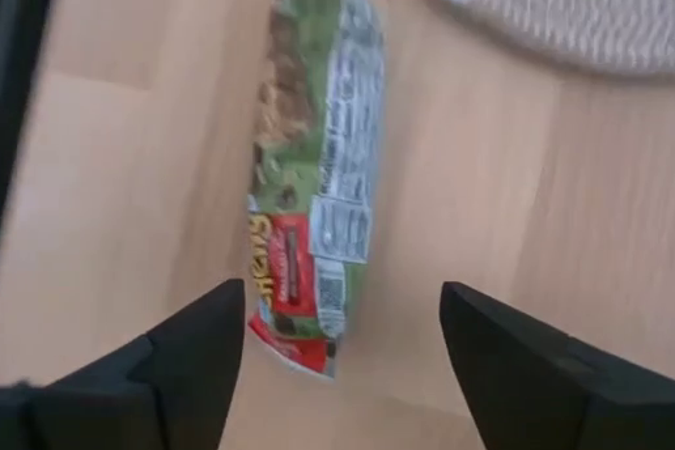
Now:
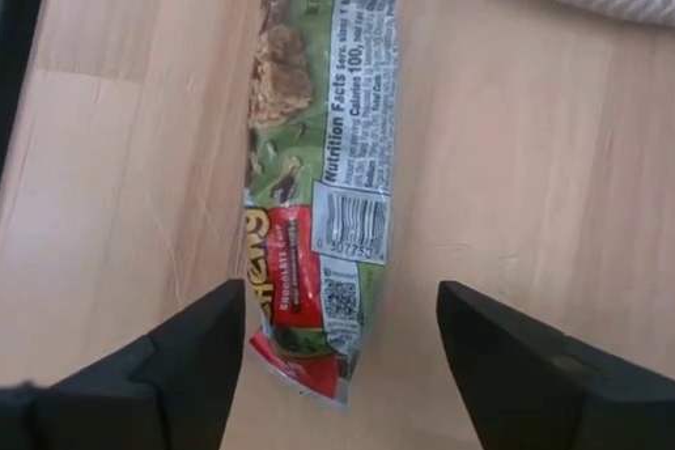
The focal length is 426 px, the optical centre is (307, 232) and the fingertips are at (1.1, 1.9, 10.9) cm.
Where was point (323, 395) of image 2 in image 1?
[313, 371]
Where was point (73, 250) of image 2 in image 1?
[87, 239]
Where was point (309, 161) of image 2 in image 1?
[306, 176]
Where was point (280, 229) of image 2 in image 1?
[281, 233]
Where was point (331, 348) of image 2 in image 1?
[323, 333]
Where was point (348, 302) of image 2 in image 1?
[336, 295]
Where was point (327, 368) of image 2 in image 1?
[318, 349]
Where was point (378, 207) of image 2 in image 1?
[363, 216]
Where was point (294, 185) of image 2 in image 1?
[294, 195]
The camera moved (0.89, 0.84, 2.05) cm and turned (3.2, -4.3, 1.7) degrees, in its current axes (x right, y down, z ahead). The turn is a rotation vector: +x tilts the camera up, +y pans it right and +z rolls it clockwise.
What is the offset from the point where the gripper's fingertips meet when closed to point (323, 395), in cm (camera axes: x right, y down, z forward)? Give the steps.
Match in image 1: (313, 371)
Lens distortion: small
Corrected for the turn = (313, 371) rotated by (-3.2, 4.3, -1.7) degrees = (350, 398)
Disparity in x = 350 − 323 = 27 px
Pixels from centre = 350 − 307 = 43 px
Depth = (focal length × move right − pixels from centre × move ahead) / disparity = (426 × 0.89 − 43 × 2.05) / 27 = (379.14 − 88.15) / 27 = 290.99 / 27 = 10.8 cm
Right of the camera = (x − centre x) × depth / focal length = (323 − 307) × 10.8 / 426 = 0.4 cm
Down from the camera = (y − centre y) × depth / focal length = (395 − 232) × 10.8 / 426 = 4.1 cm
From the fingertips = (right, down, depth) − fingertips = (0.4, 4.1, 10.8) − (1.1, 1.9, 10.9) = (-0.7, 2.2, -0.1) cm
Between the fingers? no
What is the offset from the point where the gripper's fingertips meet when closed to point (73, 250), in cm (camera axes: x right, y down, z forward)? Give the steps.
Match in image 1: (87, 239)
Lens distortion: small
Corrected for the turn = (87, 239) rotated by (-3.2, 4.3, -1.7) degrees = (126, 268)
Disparity in x = 126 − 73 = 53 px
Pixels from centre = 126 − 307 = -181 px
Depth = (focal length × move right − pixels from centre × move ahead) / disparity = (426 × 0.89 − (-181) × 2.05) / 53 = (379.14 − (-371.05)) / 53 = 750.19 / 53 = 14.2 cm
Right of the camera = (x − centre x) × depth / focal length = (73 − 307) × 14.2 / 426 = -7.8 cm
Down from the camera = (y − centre y) × depth / focal length = (250 − 232) × 14.2 / 426 = 0.6 cm
From the fingertips = (right, down, depth) − fingertips = (-7.8, 0.6, 14.2) − (1.1, 1.9, 10.9) = (-8.9, -1.3, 3.3) cm
Between the fingers? no
